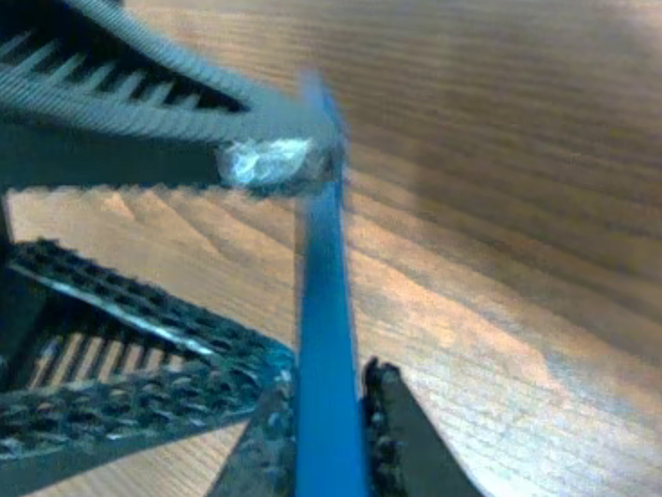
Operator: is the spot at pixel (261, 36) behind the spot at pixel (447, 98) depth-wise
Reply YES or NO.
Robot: YES
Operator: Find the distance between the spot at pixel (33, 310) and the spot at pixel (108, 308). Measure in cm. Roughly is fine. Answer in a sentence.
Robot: distance from the spot at pixel (33, 310) to the spot at pixel (108, 308) is roughly 2 cm
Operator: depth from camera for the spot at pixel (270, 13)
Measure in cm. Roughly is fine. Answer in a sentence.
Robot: The spot at pixel (270, 13) has a depth from the camera of 34 cm.
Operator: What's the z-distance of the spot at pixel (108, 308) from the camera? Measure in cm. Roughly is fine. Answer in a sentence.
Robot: Measured from the camera, the spot at pixel (108, 308) is 14 cm away.
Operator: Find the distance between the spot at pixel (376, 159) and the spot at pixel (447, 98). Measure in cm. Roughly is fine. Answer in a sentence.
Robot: The spot at pixel (447, 98) lies at a distance from the spot at pixel (376, 159) of about 4 cm.
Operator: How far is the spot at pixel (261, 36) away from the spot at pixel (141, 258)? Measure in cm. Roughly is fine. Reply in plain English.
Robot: Straight-line distance, the spot at pixel (261, 36) to the spot at pixel (141, 258): 15 cm.
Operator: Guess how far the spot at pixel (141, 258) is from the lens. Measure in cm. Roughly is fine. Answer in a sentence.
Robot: The estimated depth of the spot at pixel (141, 258) from the camera is 33 cm.
